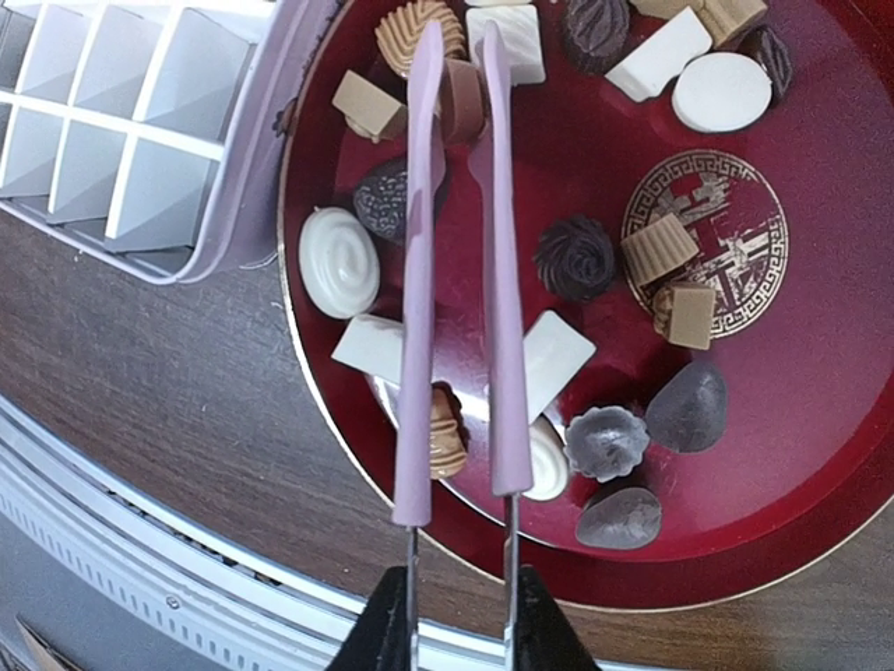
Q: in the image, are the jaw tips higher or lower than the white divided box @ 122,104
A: In the image, the jaw tips appear lower than the white divided box @ 122,104.
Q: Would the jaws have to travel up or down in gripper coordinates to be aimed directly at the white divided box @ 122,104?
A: In the end effector's frame, pointing straight at the white divided box @ 122,104 requires the gripper to move up.
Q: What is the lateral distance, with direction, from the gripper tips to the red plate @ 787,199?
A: Roughly 126 mm to the right for the red plate.
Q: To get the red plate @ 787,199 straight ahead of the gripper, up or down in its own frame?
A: To aim directly at the red plate @ 787,199, the end effector must shift, in its own frame, up.
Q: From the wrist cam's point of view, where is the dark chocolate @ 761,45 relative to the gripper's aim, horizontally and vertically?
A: The offset is 108 mm to the right and 132 mm up.
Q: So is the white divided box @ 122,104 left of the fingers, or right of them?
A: The white divided box @ 122,104? left.
